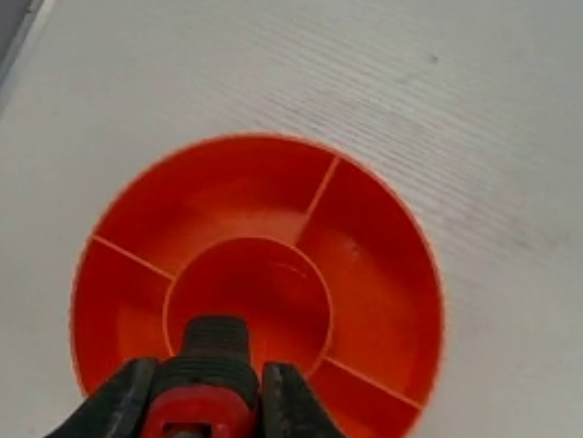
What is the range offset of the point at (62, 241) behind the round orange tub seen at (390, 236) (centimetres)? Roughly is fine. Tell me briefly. I'd say 7 cm.
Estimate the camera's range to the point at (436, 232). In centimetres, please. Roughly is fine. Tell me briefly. It's about 43 cm away.
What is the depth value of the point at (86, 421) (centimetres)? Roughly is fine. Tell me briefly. Around 11 cm.
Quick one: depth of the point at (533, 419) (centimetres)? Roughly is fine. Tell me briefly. 41 cm, roughly.
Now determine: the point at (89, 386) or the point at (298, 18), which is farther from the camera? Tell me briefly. I'd go with the point at (298, 18).
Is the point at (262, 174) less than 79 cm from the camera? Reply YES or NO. YES
